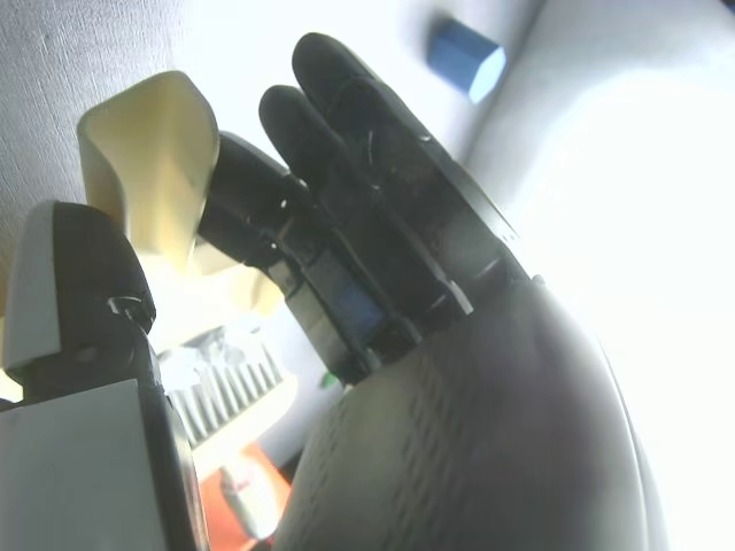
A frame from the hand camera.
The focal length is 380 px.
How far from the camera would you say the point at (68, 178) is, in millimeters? About 132 millimeters.
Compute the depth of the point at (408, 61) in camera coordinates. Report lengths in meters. About 0.23 meters.
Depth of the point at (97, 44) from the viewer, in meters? About 0.11 meters.
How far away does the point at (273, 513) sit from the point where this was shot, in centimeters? About 39 centimeters.
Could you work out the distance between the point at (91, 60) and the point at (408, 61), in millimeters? About 173 millimeters.
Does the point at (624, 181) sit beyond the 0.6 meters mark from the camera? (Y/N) N.
